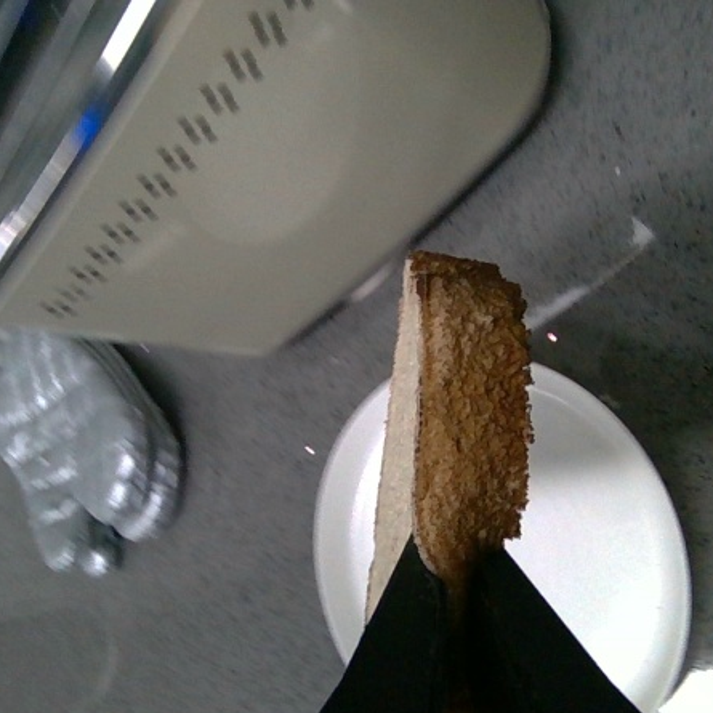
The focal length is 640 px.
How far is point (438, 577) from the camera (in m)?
0.082
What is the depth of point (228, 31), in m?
0.183
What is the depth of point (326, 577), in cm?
33.2
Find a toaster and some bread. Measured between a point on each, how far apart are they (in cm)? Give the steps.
Toaster: at (180, 172), depth: about 22.1 cm
Bread: at (459, 428), depth: about 8.4 cm
Gap in the image plane: about 11.4 cm
Depth gap = 22.1 - 8.4 = 13.7 cm
Straight-line distance = sqrt(gap in the image plane^2 + depth gap^2) = sqrt(11.4^2 + 13.7^2) = 17.8 cm
